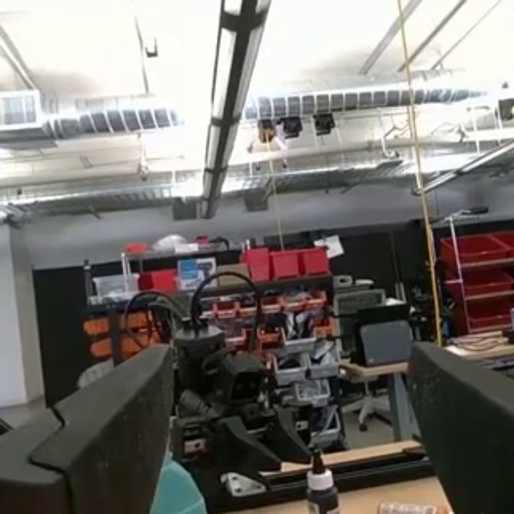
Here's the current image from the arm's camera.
Operator: how far ahead of the gripper tips is the small bottle at <323, 497> along its axis
In cm, please. Answer in JSON.
Robot: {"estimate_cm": 28.8}
Operator: The small bottle at <323, 497> on the left side of the tool? Answer in JSON.
Robot: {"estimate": false}
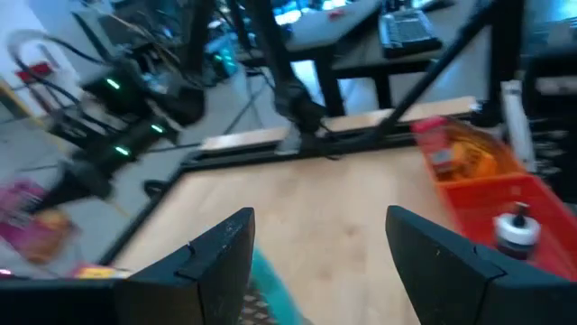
Operator: how far ahead of the gripper tips is the white cap at <521, 236> along its axis
In cm, please. Answer in JSON.
Robot: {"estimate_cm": 13.7}
Operator: The white cap at <521, 236> on the left side of the tool? Answer in JSON.
Robot: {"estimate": false}
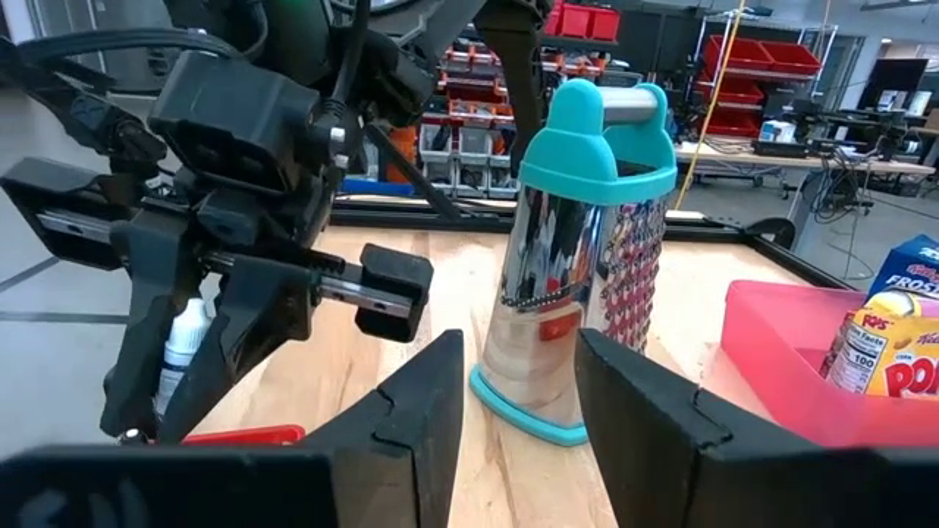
Operator: how far ahead of the gripper tips is the bottle at <191, 323> along its axis
In cm, please. Answer in JSON.
Robot: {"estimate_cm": 7.8}
Operator: The bottle at <191, 323> on the left side of the tool? Answer in JSON.
Robot: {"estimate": true}
